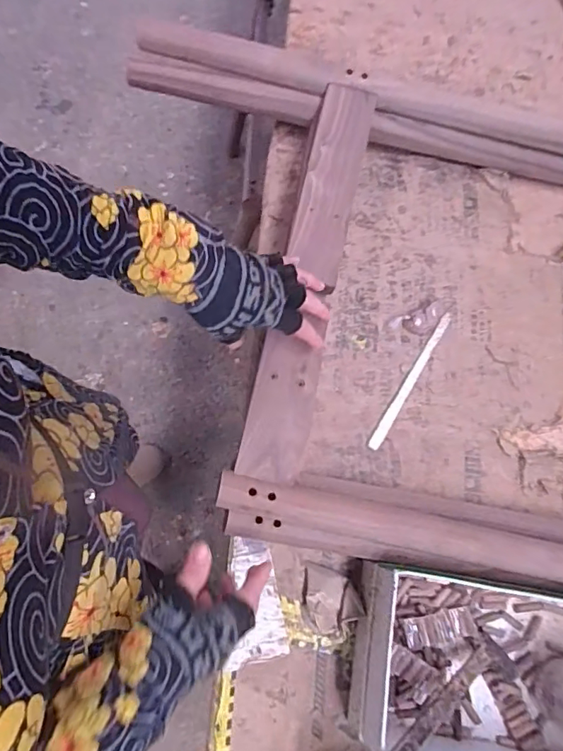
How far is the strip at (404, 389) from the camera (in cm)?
65.2
